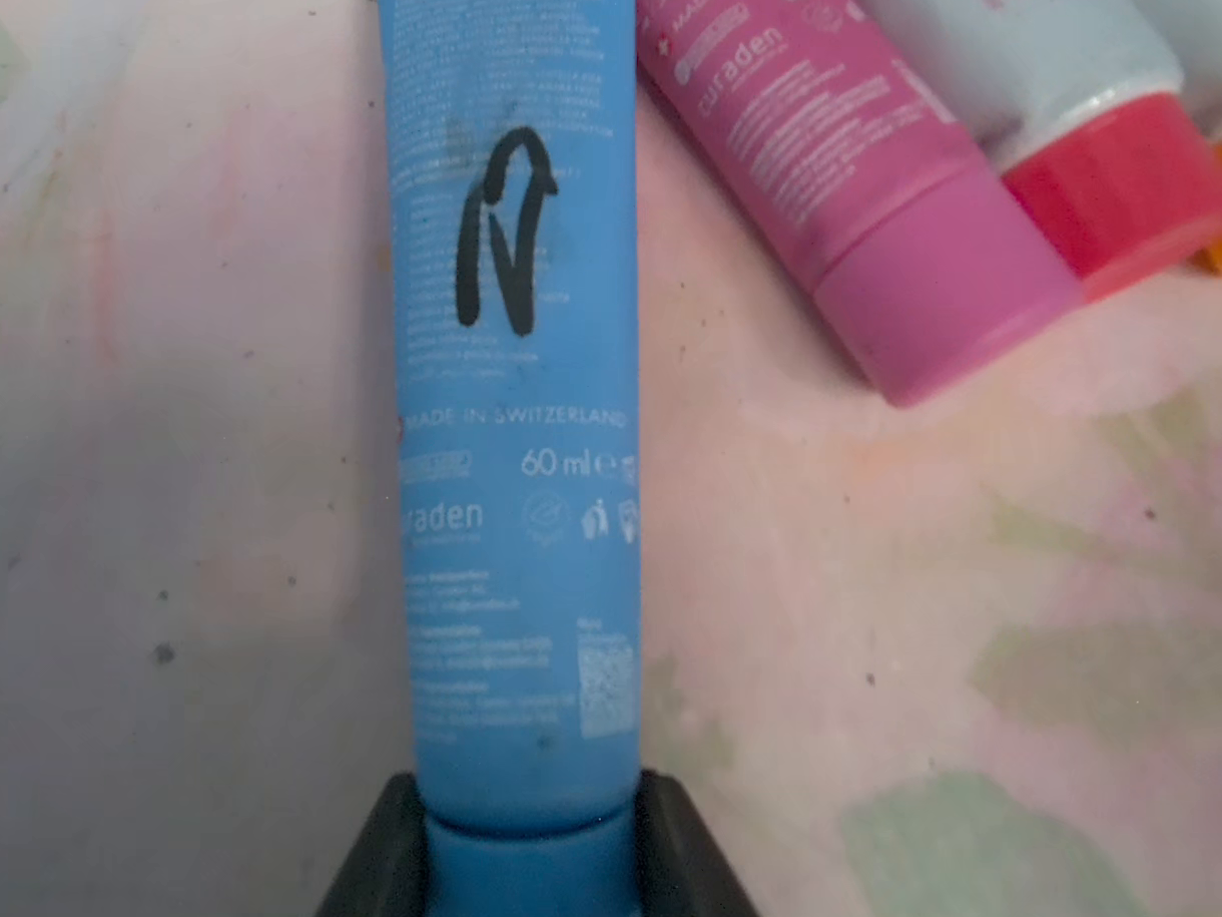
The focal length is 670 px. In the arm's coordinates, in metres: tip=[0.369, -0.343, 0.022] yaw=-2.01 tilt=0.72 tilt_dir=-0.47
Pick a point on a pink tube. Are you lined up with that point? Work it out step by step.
Pink tube: pixel (790, 101)
Going straight down, the gripper lands at: (533, 781)
Error right in the image ≈ 0.040 m
Error up in the image ≈ 0.092 m
Image right, in the arm's axes = (cos(yaw), sin(yaw)) = (cos(-2.01), sin(-2.01)) = (-0.425, -0.905)
Image up, in the arm's axes = (-sin(yaw), cos(yaw)) = (0.905, -0.425)
Move = error right × image right + error up × image up = 0.040 × (-0.425, -0.905) + 0.092 × (0.905, -0.425) = (0.066, -0.075) m
New position = tip + move = (0.369, -0.343) + (0.066, -0.075) = (0.435, -0.418) m
Distance to move = √(0.066² + (-0.075)²) = 0.100 m
Lined up (within 0.02 m)? 0.100 ≥ 0.02, so no
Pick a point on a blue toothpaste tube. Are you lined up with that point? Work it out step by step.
Blue toothpaste tube: pixel (515, 382)
Going straight down, the gripper lands at: (533, 781)
Error right in the image ≈ -0.003 m
Error up in the image ≈ 0.049 m
Image right, in the arm's axes = (cos(yaw), sin(yaw)) = (cos(-2.01), sin(-2.01)) = (-0.425, -0.905)
Image up, in the arm's axes = (-sin(yaw), cos(yaw)) = (0.905, -0.425)
Move = error right × image right + error up × image up = -0.003 × (-0.425, -0.905) + 0.049 × (0.905, -0.425) = (0.046, -0.018) m
New position = tip + move = (0.369, -0.343) + (0.046, -0.018) = (0.415, -0.361) m
Distance to move = √(0.046² + (-0.018)²) = 0.049 m
Lined up (within 0.02 m)? 0.049 ≥ 0.02, so no
